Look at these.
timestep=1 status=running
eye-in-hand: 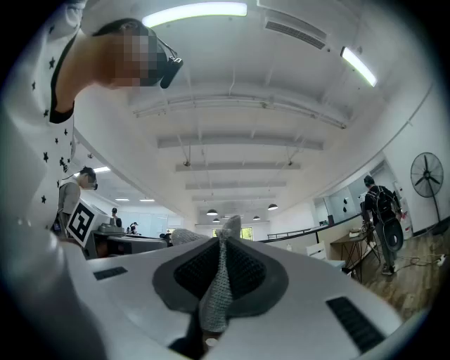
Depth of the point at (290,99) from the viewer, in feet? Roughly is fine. 5 ft.
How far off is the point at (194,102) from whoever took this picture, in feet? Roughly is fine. 6 ft.
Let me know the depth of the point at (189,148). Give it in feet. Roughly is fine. 10 ft.
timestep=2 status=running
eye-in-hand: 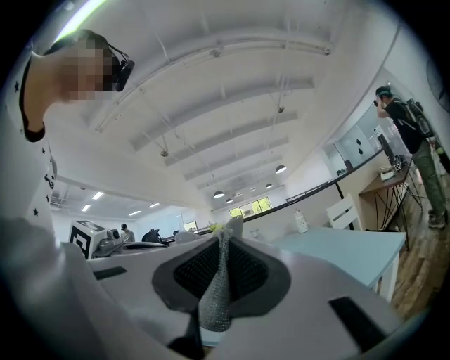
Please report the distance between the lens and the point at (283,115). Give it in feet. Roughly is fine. 11 ft.
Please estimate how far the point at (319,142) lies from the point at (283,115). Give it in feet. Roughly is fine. 5 ft.
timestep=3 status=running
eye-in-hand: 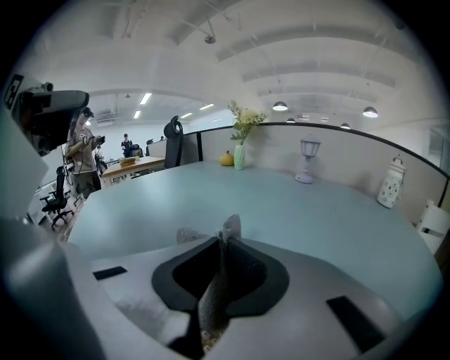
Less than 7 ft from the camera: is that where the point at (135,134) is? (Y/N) N.
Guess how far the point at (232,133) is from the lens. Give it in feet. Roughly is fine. 2 ft.
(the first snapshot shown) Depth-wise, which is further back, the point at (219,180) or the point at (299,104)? The point at (219,180).
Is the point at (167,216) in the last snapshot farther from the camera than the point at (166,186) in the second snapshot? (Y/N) N.
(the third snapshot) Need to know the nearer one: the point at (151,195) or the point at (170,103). The point at (151,195).
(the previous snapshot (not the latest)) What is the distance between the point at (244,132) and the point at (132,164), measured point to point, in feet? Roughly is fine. 12 ft.
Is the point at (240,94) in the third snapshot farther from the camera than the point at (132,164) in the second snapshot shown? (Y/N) Y.
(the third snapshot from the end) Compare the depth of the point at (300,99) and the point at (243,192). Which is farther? The point at (243,192).
